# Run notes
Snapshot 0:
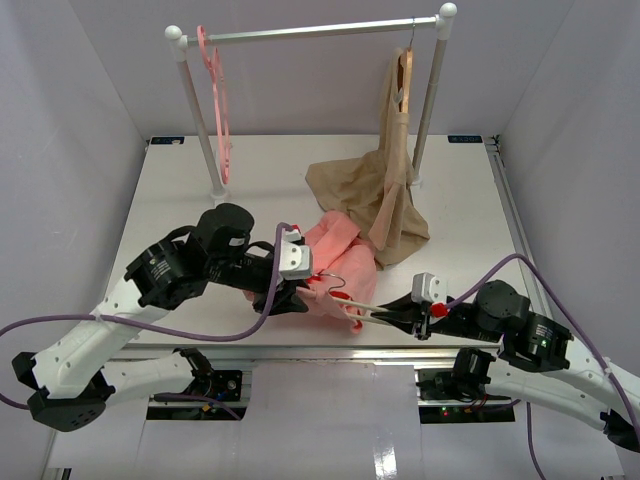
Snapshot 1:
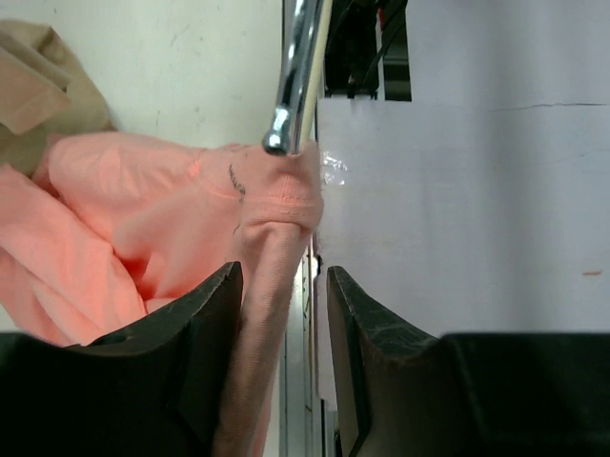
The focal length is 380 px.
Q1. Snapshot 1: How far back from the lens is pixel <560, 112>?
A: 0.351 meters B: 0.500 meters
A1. B: 0.500 meters

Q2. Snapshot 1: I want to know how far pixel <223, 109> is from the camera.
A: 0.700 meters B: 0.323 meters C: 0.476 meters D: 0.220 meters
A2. C: 0.476 meters

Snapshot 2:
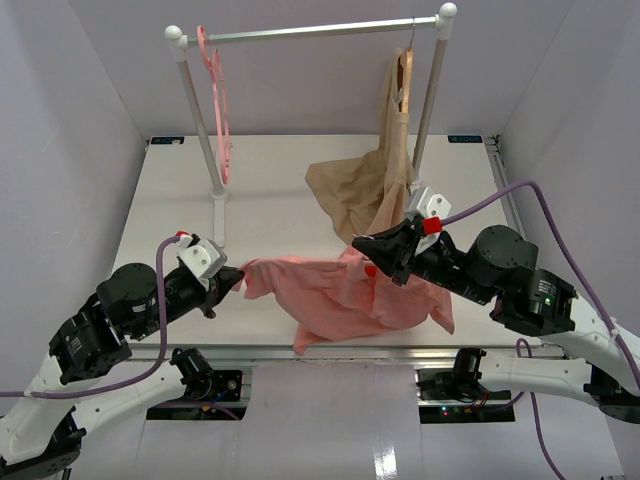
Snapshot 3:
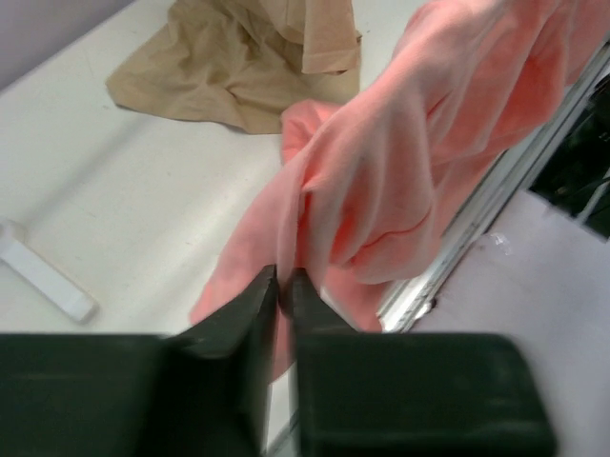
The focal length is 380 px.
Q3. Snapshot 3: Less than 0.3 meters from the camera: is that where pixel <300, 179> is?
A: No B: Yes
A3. B: Yes

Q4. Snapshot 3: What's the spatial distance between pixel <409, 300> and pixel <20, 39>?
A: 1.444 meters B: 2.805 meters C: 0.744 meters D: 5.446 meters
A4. C: 0.744 meters

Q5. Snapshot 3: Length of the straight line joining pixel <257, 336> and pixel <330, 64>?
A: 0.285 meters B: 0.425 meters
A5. B: 0.425 meters

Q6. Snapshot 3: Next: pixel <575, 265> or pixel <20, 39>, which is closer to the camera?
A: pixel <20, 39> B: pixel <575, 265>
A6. B: pixel <575, 265>

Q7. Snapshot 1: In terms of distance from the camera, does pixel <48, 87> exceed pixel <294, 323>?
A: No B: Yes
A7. A: No

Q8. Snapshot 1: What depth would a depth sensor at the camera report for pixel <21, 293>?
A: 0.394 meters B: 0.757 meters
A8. A: 0.394 meters

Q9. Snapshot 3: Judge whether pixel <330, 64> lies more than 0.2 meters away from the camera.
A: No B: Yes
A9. B: Yes

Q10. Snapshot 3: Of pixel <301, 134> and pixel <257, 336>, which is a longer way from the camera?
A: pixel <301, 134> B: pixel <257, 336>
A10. A: pixel <301, 134>

